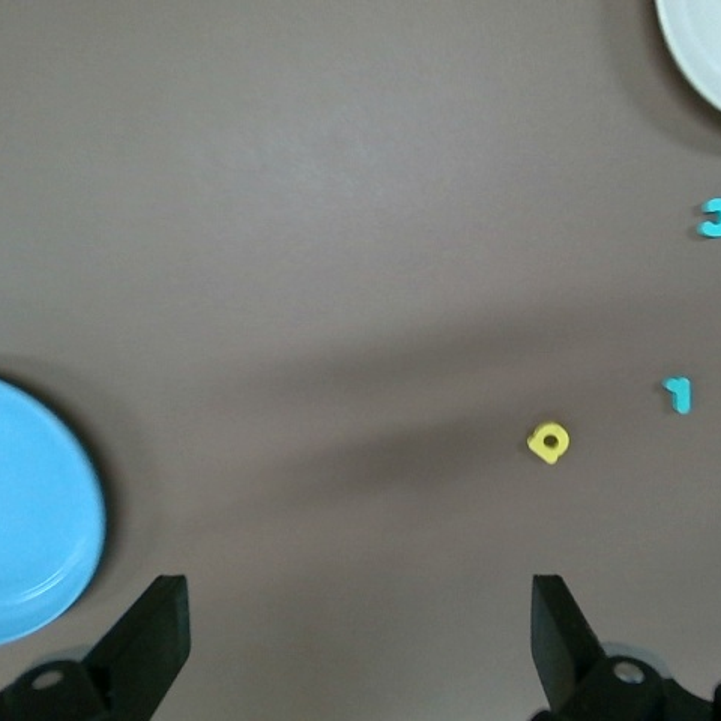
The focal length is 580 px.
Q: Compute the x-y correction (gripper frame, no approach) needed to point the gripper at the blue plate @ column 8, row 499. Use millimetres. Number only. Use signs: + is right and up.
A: (-260, -50)
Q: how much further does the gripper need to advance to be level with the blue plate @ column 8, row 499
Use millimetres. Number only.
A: 231
